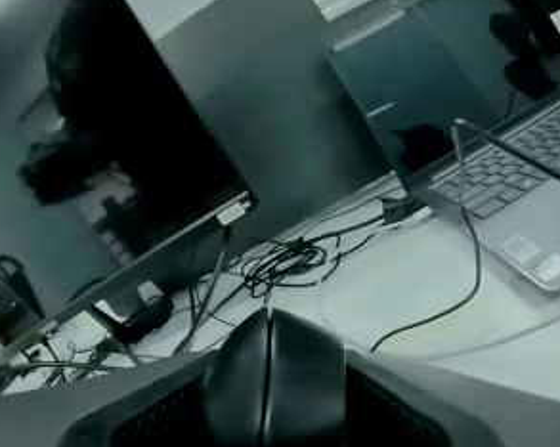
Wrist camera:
> Tell me the distance from the viewpoint to pixel column 434, row 170. Answer in cm. Digits only.
33.9
> Tell me the distance from the viewpoint to pixel column 174, row 60. Answer in cm. Digits only.
55.0
> Tell me the distance from the viewpoint to the black mouse at column 272, row 430. Answer in cm. Digits only.
7.6
> Tell me the distance from the viewpoint to pixel column 440, row 247. Answer in cm. Digits only.
23.4
